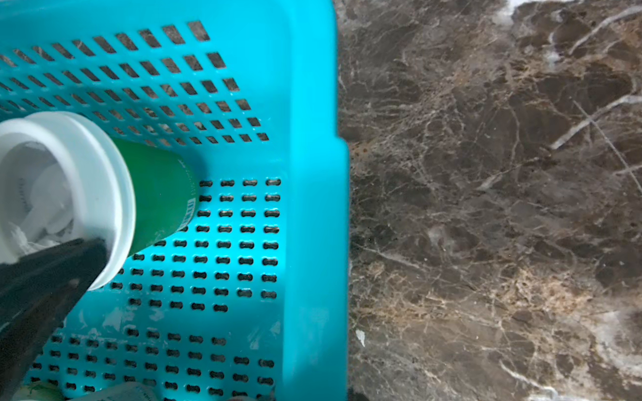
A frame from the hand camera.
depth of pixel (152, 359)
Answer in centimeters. Around 19.8 centimeters.
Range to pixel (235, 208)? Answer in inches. Looks like 8.0 inches.
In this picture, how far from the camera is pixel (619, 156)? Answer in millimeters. 172 millimeters.
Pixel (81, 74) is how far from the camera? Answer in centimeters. Around 14.1 centimeters.
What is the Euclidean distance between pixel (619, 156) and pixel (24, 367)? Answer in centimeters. Just about 26.5 centimeters.
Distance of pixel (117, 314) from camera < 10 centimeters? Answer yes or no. no
